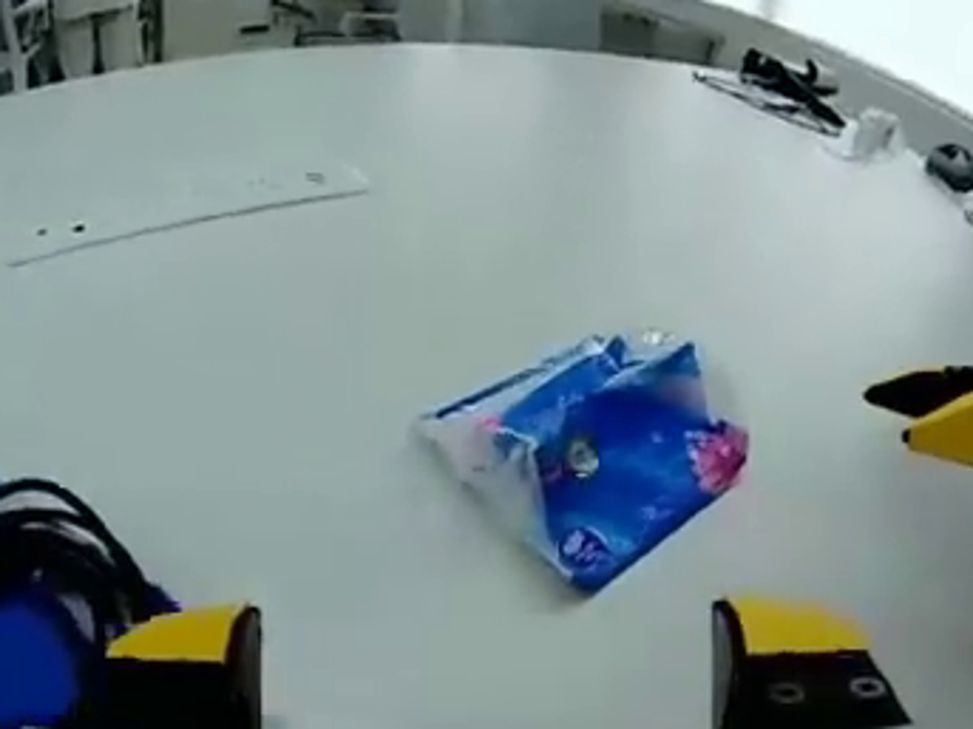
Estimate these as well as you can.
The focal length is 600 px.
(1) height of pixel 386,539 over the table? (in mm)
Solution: 0 mm.
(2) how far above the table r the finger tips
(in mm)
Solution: 85 mm.
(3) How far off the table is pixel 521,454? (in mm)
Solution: 36 mm.
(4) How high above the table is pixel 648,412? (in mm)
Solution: 16 mm.
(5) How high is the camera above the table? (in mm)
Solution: 201 mm.
